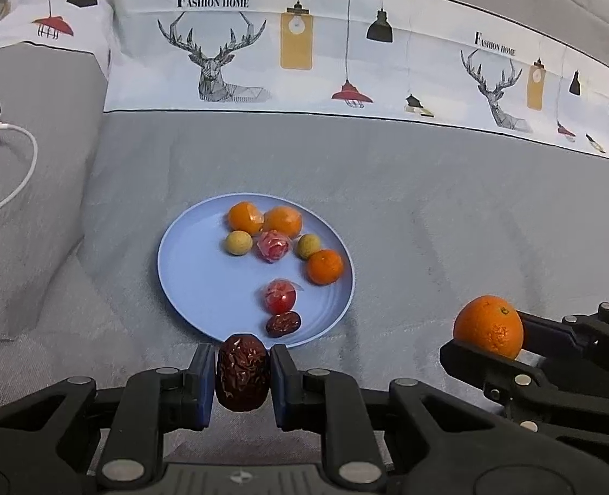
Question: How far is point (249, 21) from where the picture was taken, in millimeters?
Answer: 642 millimetres.

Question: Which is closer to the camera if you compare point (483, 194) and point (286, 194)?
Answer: Point (286, 194).

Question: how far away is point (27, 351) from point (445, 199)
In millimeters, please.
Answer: 553 millimetres.

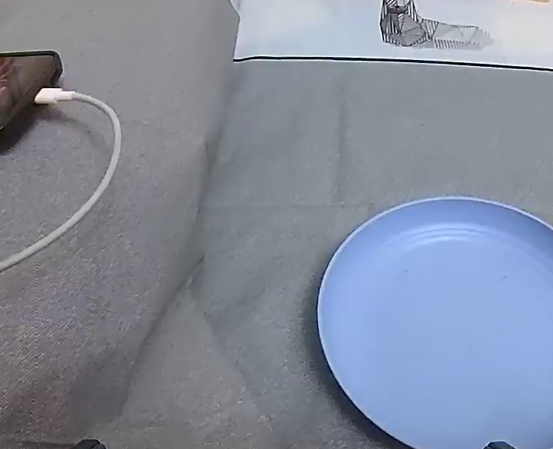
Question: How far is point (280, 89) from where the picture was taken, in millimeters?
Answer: 544 millimetres.

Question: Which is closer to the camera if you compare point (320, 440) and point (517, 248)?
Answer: Point (320, 440).

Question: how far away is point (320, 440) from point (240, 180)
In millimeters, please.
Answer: 230 millimetres.

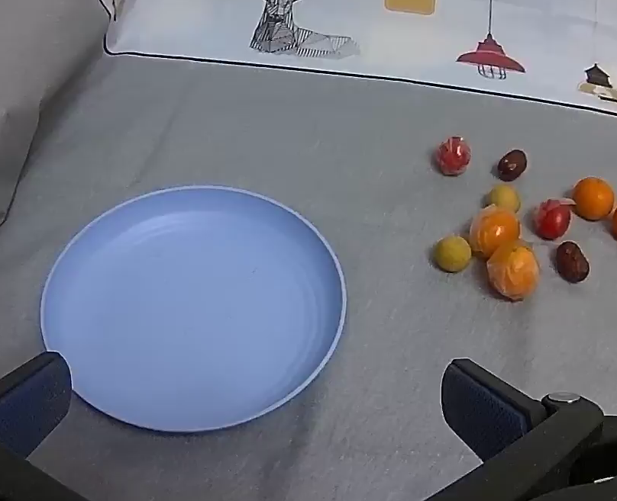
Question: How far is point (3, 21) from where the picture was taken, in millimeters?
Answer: 414 millimetres.

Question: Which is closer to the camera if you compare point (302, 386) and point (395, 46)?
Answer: Point (302, 386).

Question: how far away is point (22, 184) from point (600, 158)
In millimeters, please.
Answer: 544 millimetres.

